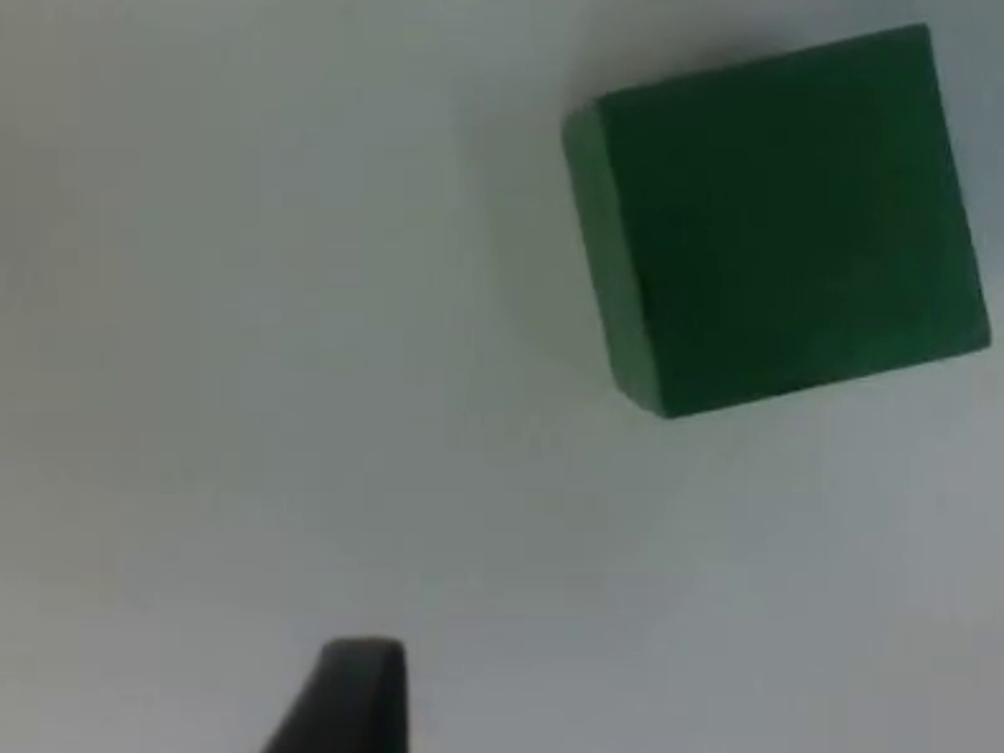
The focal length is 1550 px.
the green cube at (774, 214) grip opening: 5.9cm
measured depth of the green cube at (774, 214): 22.9cm
